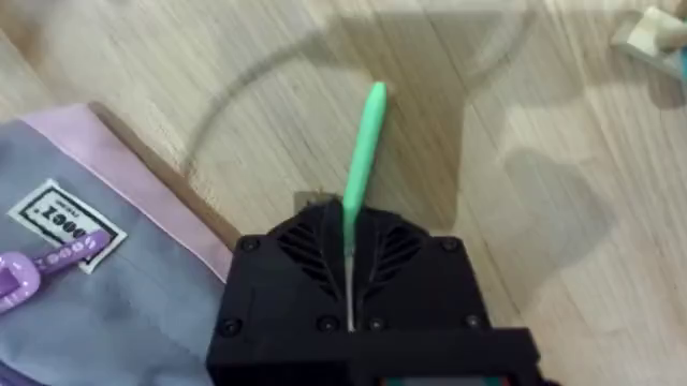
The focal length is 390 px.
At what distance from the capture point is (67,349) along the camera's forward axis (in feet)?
0.474

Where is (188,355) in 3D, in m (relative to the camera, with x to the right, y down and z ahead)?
(-0.069, 0.073, 0.170)

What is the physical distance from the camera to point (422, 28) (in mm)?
178

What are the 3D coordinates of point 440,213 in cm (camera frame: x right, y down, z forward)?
(4.8, 1.4, 20.4)

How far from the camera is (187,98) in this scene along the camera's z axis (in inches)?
7.78

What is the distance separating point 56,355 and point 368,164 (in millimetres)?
148

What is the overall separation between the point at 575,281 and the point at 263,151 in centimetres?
17.8

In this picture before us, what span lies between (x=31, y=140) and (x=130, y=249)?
64mm

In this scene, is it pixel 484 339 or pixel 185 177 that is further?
pixel 185 177

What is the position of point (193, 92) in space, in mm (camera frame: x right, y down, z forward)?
(-77, -47, 196)

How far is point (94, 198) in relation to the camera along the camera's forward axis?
16.6 cm

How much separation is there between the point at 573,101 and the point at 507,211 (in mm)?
60

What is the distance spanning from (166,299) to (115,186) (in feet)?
0.183

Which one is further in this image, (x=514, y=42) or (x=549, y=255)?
(x=549, y=255)

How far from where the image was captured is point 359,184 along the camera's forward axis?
19.6 cm

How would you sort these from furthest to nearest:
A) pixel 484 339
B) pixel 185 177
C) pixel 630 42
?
pixel 185 177, pixel 630 42, pixel 484 339

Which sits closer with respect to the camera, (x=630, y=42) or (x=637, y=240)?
(x=630, y=42)

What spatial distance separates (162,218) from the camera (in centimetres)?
18.3

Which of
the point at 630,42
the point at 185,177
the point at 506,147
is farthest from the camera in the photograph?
the point at 185,177

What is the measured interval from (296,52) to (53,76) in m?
0.127

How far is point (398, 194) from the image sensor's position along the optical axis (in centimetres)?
20.3

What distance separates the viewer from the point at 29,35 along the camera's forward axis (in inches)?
7.68

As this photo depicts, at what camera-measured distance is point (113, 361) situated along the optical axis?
153mm
